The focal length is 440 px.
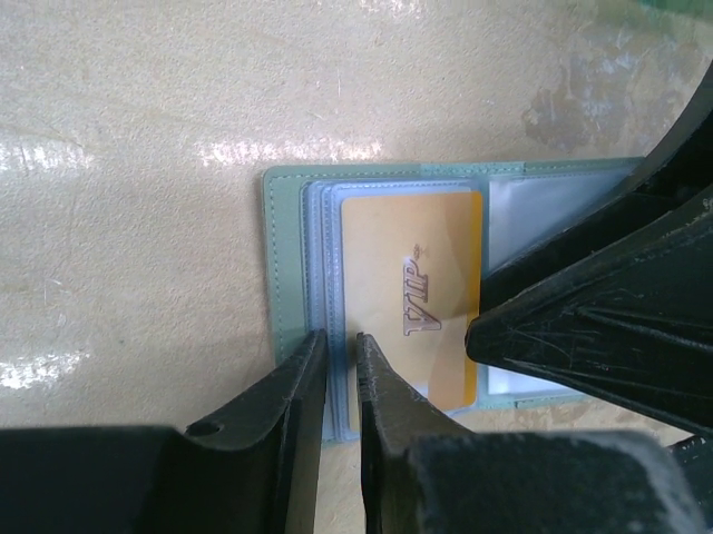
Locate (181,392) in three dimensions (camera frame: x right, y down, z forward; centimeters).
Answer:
(-6.0, 4.0, 14.3)

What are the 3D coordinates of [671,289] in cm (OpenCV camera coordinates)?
(8.1, 0.5, 11.2)

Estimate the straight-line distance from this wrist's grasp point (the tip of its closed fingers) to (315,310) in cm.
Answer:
1.3

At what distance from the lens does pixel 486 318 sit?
5.40 inches

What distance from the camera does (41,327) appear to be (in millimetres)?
125

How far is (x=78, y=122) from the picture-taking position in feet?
0.397

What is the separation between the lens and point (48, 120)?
11.8cm

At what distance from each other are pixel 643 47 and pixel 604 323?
0.498ft

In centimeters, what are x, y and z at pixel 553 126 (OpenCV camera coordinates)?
(8.1, -6.2, 18.4)

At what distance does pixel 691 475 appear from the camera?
260mm

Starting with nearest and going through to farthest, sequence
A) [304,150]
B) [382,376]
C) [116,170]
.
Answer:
[382,376] → [116,170] → [304,150]

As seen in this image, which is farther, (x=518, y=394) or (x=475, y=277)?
(x=518, y=394)

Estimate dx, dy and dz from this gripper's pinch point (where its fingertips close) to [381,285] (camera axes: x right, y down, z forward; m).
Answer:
(0.014, -0.019, 0.005)

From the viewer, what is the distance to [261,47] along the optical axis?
0.136m

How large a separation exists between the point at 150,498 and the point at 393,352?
0.129 metres

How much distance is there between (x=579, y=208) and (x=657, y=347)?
0.225ft

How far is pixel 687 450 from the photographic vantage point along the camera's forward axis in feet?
0.841

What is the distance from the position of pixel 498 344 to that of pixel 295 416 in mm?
78

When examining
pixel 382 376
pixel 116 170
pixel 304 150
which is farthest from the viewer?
pixel 304 150

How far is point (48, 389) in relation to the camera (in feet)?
0.419

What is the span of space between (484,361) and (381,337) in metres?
0.036

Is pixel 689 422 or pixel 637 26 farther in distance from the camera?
pixel 637 26

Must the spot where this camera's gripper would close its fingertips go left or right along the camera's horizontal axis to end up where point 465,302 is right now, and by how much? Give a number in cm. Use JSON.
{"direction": "right", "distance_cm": 4.6}

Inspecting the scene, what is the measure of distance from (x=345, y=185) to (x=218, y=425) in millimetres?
92

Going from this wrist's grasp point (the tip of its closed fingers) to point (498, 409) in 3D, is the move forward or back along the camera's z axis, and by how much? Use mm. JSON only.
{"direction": "forward", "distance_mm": 43}

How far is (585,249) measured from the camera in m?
0.152
